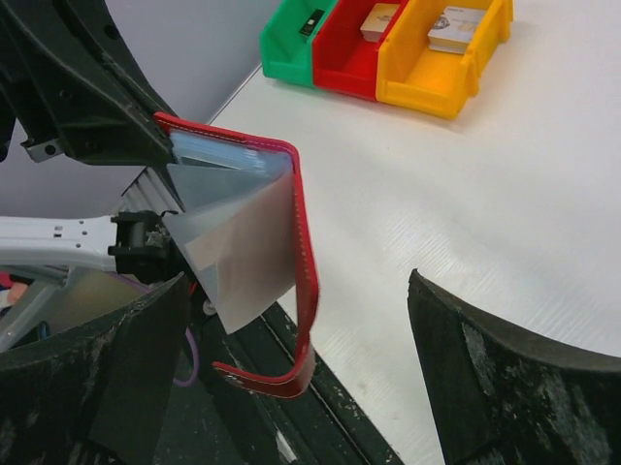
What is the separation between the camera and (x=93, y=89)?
0.193m

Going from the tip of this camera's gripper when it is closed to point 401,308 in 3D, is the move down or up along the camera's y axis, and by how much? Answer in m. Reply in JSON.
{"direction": "down", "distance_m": 0.068}

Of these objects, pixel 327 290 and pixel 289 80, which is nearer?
pixel 327 290

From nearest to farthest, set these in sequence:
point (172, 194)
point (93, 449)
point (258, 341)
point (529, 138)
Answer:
point (93, 449)
point (529, 138)
point (258, 341)
point (172, 194)

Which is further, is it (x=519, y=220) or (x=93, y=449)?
(x=519, y=220)

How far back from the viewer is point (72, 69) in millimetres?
190

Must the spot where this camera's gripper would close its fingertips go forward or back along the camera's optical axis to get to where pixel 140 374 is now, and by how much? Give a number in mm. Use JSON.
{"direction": "back", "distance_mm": 44}

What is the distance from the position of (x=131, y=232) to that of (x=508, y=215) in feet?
1.545

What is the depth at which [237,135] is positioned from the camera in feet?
0.591

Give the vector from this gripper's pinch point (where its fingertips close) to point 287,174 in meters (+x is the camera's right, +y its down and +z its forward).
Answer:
(-0.005, -0.046, 0.018)

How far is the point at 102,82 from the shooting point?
0.195m

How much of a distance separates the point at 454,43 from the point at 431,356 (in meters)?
0.522

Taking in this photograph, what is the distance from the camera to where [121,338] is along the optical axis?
9.5 centimetres

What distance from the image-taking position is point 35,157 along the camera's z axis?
222 millimetres

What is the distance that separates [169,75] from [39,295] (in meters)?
0.546

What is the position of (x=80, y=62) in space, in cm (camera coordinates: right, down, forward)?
(-11.9, -8.8, 19.3)

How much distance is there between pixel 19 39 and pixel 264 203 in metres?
0.156

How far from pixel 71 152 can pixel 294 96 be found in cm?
48.7

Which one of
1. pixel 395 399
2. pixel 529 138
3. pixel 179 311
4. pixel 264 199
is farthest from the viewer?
pixel 529 138

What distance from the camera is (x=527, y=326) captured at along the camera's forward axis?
383mm

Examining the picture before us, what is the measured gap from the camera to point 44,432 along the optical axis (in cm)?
6.9

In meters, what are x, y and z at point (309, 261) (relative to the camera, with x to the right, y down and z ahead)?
(-0.002, 0.010, 0.150)

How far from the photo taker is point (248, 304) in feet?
0.634

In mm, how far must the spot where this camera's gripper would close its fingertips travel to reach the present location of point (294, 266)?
44

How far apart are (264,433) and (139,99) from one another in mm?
418

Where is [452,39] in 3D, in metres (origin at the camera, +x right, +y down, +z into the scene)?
(0.191, -0.268, 0.516)

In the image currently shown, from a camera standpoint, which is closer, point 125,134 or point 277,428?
point 125,134
